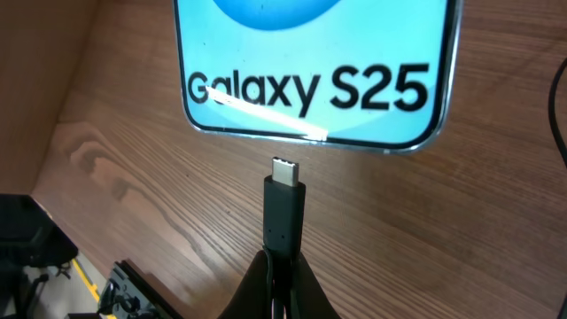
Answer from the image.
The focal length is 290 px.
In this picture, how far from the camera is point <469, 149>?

29.7 centimetres

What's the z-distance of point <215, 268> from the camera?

42.2 centimetres

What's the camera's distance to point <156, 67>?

54.9 centimetres

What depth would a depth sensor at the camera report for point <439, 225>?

29.9 centimetres

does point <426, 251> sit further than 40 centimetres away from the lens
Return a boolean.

false

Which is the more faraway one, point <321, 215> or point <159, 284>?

point <159, 284>

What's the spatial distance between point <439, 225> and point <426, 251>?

3.1 centimetres

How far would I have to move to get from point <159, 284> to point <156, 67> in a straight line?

39.2 centimetres

